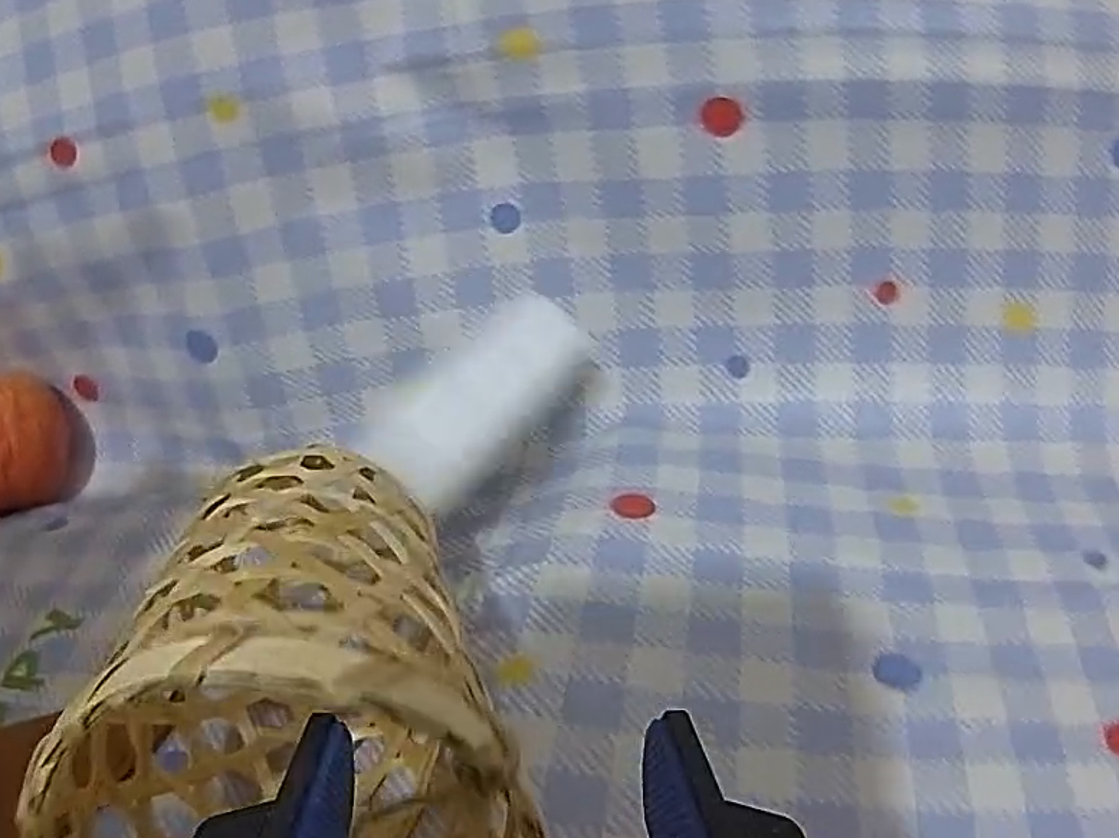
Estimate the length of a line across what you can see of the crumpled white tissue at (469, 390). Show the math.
Actual size ≈ 4.7 cm
Edges: (440, 358), (522, 447)
Size in the image = sqrt((522 - 440)^2 + (447 - 358)^2) = 121 px
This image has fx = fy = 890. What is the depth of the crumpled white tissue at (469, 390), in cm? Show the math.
Distance from the camera = focal length * actual size / size in the image = 890 * 4.7 / 121 = 34.6 cm
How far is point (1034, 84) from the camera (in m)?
0.24
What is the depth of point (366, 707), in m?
0.12
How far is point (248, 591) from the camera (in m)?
0.15
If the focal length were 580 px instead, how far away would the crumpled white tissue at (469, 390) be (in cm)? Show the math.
Distance from the camera = focal length * actual size / size in the image = 580 * 4.7 / 121 = 22.5 cm
